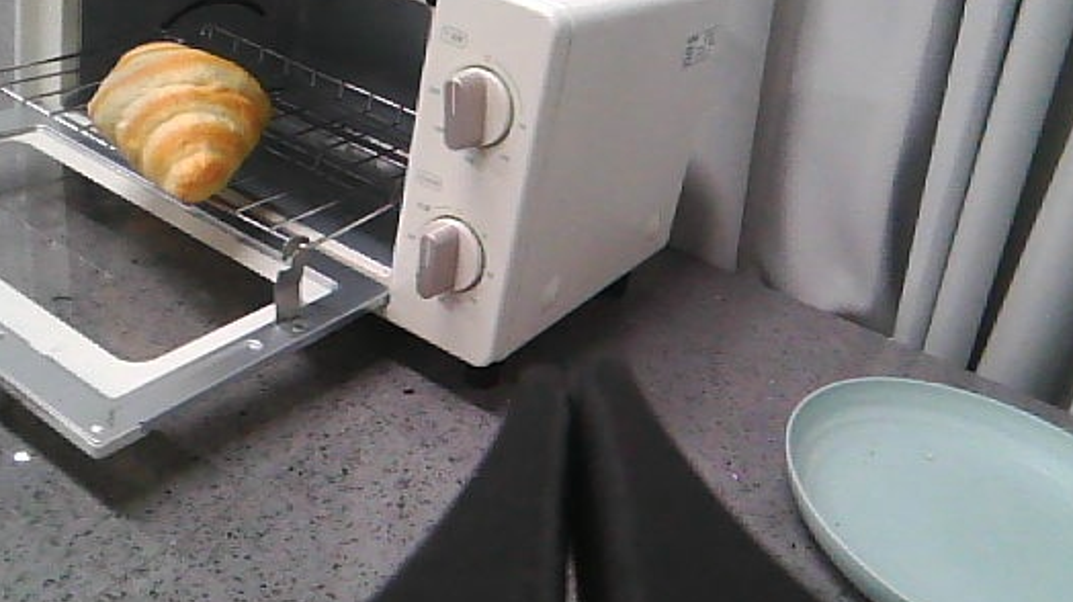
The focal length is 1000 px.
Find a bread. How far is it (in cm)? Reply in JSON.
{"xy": [183, 109], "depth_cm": 48.6}
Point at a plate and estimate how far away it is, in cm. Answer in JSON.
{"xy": [977, 523], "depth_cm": 48.8}
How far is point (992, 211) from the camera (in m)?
0.63
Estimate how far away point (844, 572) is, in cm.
42.0
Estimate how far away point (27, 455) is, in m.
0.41
